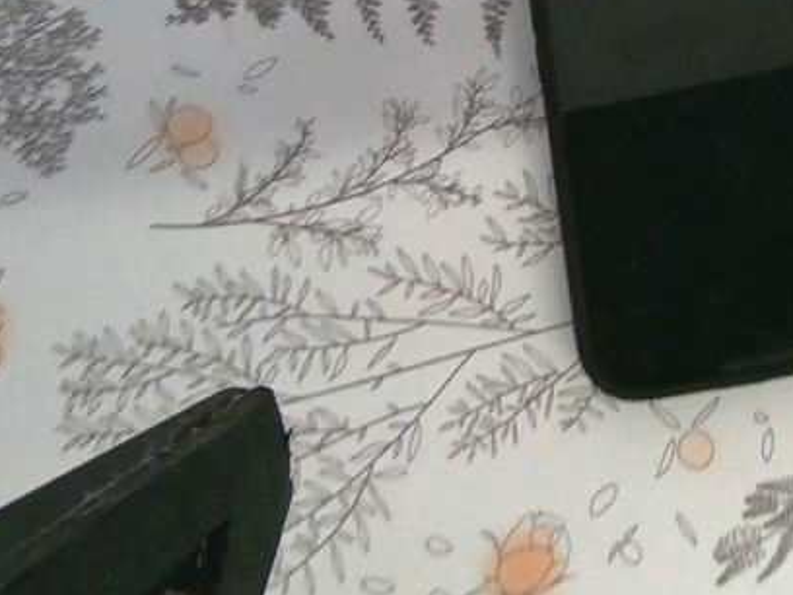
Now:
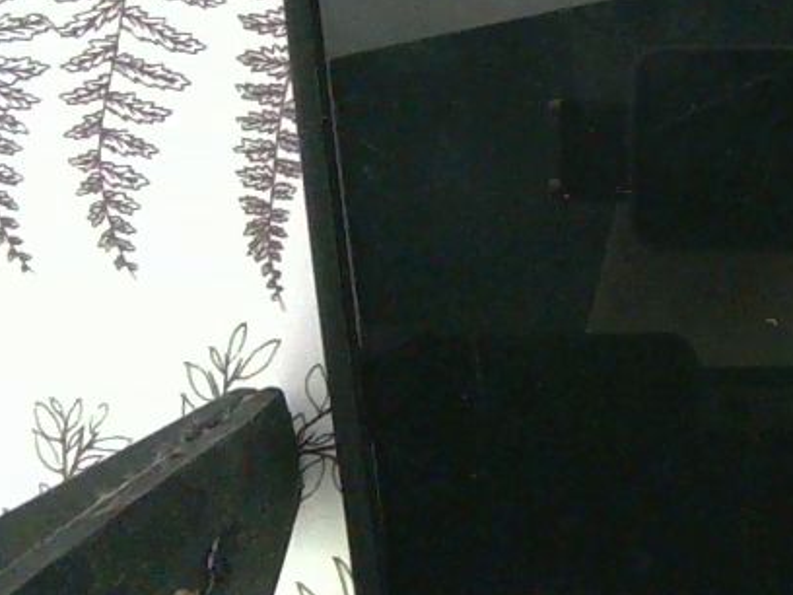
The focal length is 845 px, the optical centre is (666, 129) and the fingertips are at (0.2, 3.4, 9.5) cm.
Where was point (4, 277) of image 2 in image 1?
[370, 44]
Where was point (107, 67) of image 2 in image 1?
out of view
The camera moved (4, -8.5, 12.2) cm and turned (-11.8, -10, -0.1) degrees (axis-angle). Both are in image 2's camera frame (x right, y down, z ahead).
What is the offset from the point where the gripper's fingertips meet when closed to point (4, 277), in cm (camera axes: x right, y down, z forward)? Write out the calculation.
Same point in image 1: (370, 44)
Lens distortion: small
Corrected for the turn = (370, 44) rotated by (11.8, 10, 0.1) degrees = (519, -131)
Parallax in x = 519 − 4 = 515 px
Pixels from centre = 519 − 666 = -147 px
Depth = (focal length × move right − pixels from centre × move ahead) ÷ parallax = (845 × 4 − (-147) × 12.2) ÷ 515 = (3380 − (-1793.4)) ÷ 515 = 5173.4 ÷ 515 = 10.0 cm
Right of the camera ≈ -8.0 cm
Down from the camera ≈ 1.8 cm
Offset = (right, down, depth) − fingertips = (-8.0, 1.8, 10.0) − (0.2, 3.4, 9.5) = (-8.2, -1.6, 0.5) cm
Would the fingertips close on that exact spot? no
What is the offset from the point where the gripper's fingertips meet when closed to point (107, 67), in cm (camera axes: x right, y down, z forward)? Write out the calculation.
Same point in image 1: out of view, so can't triangulate
Estimated depth ≈ 9.9 cm
Right of the camera = (x − centre x) × depth ÷ focal length = (107 − 666) × 9.9 ÷ 845 = -6.5 cm
Down from the camera = (y − centre y) × depth ÷ focal length = (67 − 129) × 9.9 ÷ 845 = -0.7 cm
Offset = (right, down, depth) − fingertips = (-6.5, -0.7, 9.9) − (0.2, 3.4, 9.5) = (-6.7, -4.1, 0.4) cm
Would the fingertips close on that exact spot? no
